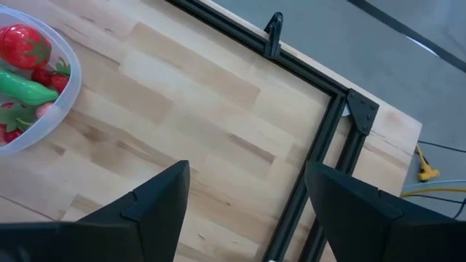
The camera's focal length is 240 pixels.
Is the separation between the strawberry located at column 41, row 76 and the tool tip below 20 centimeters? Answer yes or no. No
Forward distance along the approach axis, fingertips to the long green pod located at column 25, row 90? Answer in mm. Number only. 188
